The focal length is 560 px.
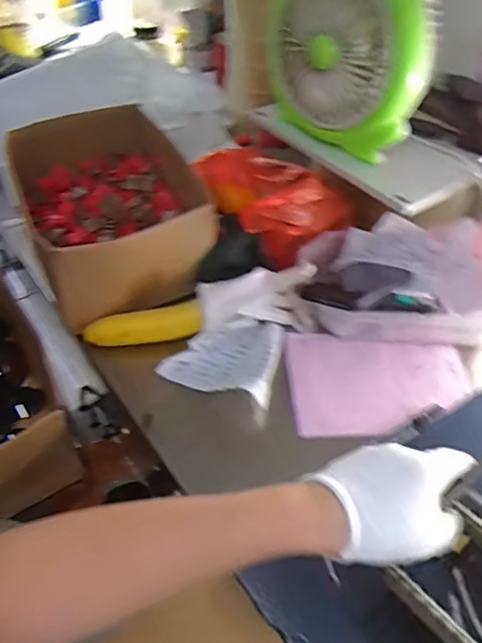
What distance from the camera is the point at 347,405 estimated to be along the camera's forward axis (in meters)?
0.62

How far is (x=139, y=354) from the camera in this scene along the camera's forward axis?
2.232 feet

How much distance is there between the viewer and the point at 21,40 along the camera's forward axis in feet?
4.79

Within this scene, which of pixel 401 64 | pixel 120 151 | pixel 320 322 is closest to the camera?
pixel 401 64

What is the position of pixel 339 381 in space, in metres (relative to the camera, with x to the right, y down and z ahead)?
(0.112, 0.069, 0.642)

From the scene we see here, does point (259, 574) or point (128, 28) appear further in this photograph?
point (128, 28)

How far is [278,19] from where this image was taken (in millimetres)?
731

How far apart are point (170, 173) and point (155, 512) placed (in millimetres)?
579

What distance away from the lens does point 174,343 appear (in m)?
0.68

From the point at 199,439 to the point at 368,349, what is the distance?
0.765ft

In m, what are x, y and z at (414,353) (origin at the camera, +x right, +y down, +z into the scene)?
(0.210, 0.039, 0.680)

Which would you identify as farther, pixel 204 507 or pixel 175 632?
pixel 175 632

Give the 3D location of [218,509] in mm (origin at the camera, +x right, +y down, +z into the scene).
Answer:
(-14, 117, 350)

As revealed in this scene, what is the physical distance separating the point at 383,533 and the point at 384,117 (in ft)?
1.60

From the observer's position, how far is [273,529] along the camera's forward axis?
34.3 cm

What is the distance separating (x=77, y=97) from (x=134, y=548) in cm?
102.9

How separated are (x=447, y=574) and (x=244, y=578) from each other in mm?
171

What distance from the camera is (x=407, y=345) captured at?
2.268 ft

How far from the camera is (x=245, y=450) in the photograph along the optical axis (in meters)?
0.62

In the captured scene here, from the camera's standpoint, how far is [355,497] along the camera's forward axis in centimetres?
35.3

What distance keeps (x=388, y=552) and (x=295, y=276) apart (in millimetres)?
385

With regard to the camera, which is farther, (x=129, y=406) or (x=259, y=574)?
(x=129, y=406)

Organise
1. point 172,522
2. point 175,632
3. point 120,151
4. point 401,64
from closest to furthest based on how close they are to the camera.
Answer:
point 172,522 < point 175,632 < point 401,64 < point 120,151
